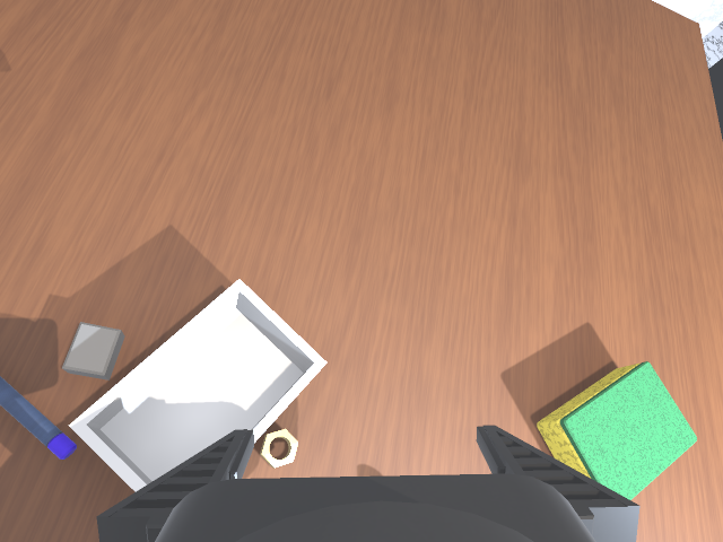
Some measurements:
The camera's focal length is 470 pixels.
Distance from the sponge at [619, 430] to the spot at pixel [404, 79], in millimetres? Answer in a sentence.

distance from the spot at pixel [404, 79] to the sponge at [619, 430] is roughly 338 millimeters

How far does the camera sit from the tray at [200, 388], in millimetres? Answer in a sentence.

Along the camera's viewing axis, the tray at [200, 388] is 280 millimeters out.

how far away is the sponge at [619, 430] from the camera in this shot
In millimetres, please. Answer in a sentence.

The camera sees the sponge at [619, 430] at a depth of 324 millimeters.

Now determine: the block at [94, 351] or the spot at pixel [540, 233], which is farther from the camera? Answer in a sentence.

Between the block at [94, 351] and the spot at pixel [540, 233], the greater distance from the camera belongs to the spot at pixel [540, 233].

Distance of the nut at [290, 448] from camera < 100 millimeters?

No.

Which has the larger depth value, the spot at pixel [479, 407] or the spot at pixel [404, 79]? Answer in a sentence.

In this photo, of the spot at pixel [479, 407] and the spot at pixel [404, 79], the more distant one is the spot at pixel [404, 79].

